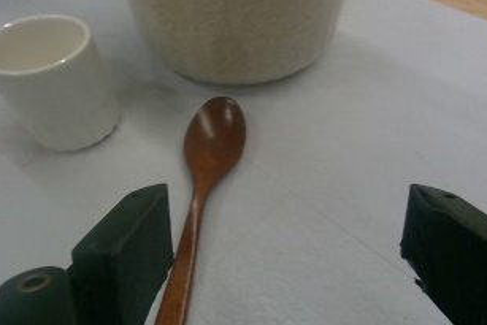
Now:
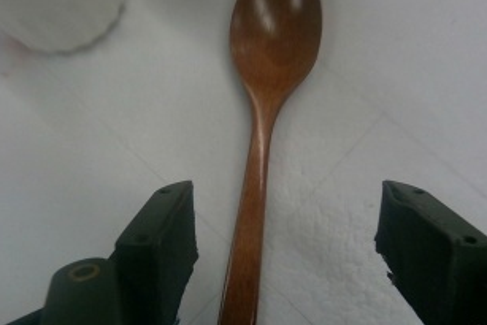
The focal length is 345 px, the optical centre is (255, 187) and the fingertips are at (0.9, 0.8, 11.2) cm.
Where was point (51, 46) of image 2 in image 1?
[62, 147]
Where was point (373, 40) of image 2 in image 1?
[283, 147]
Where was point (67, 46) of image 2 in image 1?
[73, 147]
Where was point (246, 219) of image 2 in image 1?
[182, 257]
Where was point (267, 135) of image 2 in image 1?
[202, 200]
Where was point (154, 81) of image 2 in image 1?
[129, 170]
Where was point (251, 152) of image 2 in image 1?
[189, 211]
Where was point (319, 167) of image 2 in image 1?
[242, 226]
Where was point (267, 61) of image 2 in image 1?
[209, 158]
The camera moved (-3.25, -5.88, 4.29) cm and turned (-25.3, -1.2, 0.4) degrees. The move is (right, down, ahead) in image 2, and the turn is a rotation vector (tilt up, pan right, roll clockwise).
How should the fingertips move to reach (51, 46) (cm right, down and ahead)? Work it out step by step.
Match in image 1: (62, 147)
Lens distortion: small
Corrected for the turn = (62, 147) rotated by (25.3, 1.2, -0.4) degrees = (39, -24)
Shift in y = -24 - 46 = -70 px
Pixels from centre = -24 - 187 = -211 px
Depth = (focal length * move down - pixels from centre * move ahead) / shift = (345 * (-5.88) - (-211) * 4.29) / (-70) = (-2028.6 - (-905.19)) / (-70) = -1123.41 / (-70) = 16.0 cm
Right of the camera: about -9.6 cm
Down from the camera: about -6.6 cm
Offset = (right, down, depth) - fingertips = (-9.6, -6.6, 16.0) - (0.9, 0.8, 11.2) = (-10.5, -7.4, 4.8) cm
Would closing now pinch that exact spot? no
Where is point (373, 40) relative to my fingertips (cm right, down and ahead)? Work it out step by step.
Match in image 1: (283, 147)
Lens distortion: small
Corrected for the turn = (283, 147) rotated by (25.3, 1.2, -0.4) degrees = (295, -28)
Shift in x = 295 - 373 = -78 px
Pixels from centre = 295 - 255 = 40 px
Depth = (focal length * move right - pixels from centre * move ahead) / shift = (345 * (-3.25) - 40 * 4.29) / (-78) = (-1121.25 - 171.6) / (-78) = -1292.85 / (-78) = 16.6 cm
Right of the camera = (x - centre x) * depth / focal length = (373 - 255) * 16.6 / 345 = 5.7 cm
Down from the camera = (y - centre y) * depth / focal length = (40 - 187) * 16.6 / 345 = -7.1 cm
Offset = (right, down, depth) - fingertips = (5.7, -7.1, 16.6) - (0.9, 0.8, 11.2) = (4.8, -7.9, 5.4) cm
Would closing now pinch that exact spot? no
